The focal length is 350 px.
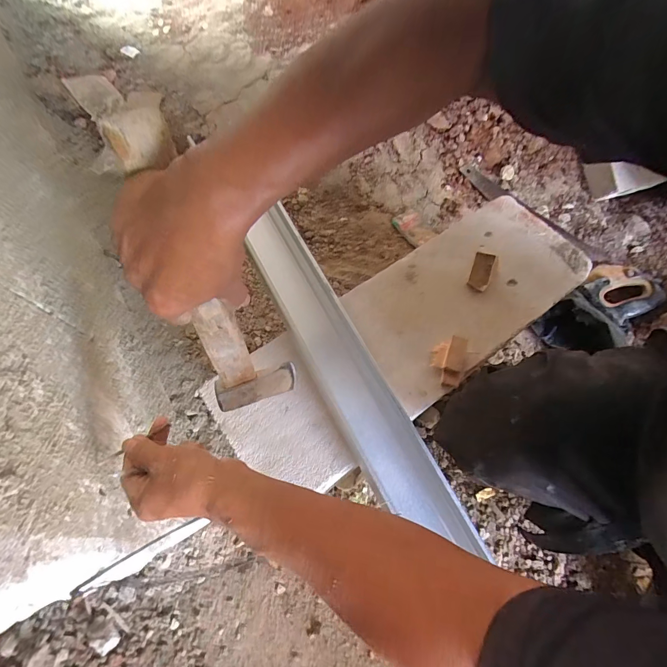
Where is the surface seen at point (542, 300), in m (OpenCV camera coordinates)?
(0.310, -0.049, 0.517)

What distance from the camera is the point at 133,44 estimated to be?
46.08 inches

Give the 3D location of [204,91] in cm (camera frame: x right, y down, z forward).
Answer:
(-37.4, -70.0, 100.5)

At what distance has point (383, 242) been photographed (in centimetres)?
82.3

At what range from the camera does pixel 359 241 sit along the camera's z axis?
82.8cm

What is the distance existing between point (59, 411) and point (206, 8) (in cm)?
148.2

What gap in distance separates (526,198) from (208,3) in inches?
49.57

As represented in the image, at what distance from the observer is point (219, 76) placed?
1024 mm

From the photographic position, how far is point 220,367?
337 mm

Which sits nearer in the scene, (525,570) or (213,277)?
(213,277)

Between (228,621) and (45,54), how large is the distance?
1.571 meters

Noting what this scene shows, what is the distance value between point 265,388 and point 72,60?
4.439ft

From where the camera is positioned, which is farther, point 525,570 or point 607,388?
point 525,570

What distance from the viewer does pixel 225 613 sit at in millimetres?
523

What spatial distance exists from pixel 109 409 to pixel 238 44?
1188 millimetres

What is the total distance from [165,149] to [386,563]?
303 millimetres

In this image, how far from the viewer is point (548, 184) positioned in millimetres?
849

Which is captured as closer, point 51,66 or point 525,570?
point 525,570

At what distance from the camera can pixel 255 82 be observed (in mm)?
928

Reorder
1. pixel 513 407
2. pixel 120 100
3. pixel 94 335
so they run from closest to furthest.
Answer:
pixel 513 407
pixel 94 335
pixel 120 100

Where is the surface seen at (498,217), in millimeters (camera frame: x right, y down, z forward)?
(276, -194, 582)

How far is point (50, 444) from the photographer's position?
0.283 metres

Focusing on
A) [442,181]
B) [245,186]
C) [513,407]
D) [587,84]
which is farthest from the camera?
[442,181]
